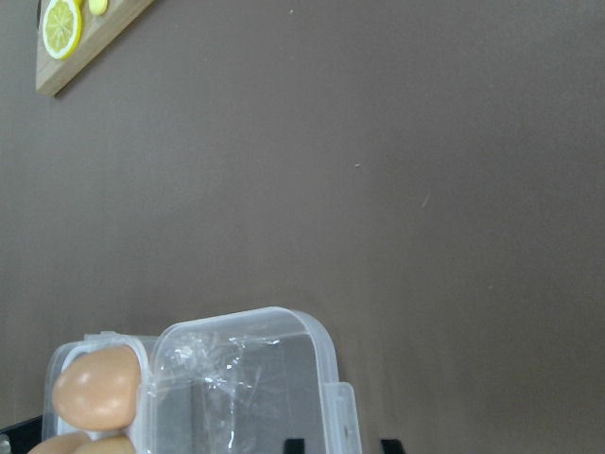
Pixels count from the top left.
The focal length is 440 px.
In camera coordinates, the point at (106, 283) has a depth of 13 in.
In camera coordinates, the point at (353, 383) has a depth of 8 in.
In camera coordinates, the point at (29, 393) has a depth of 14 in.
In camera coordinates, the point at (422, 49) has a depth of 8 in.
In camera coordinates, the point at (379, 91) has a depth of 8 in.
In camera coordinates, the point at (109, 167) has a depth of 14 in.
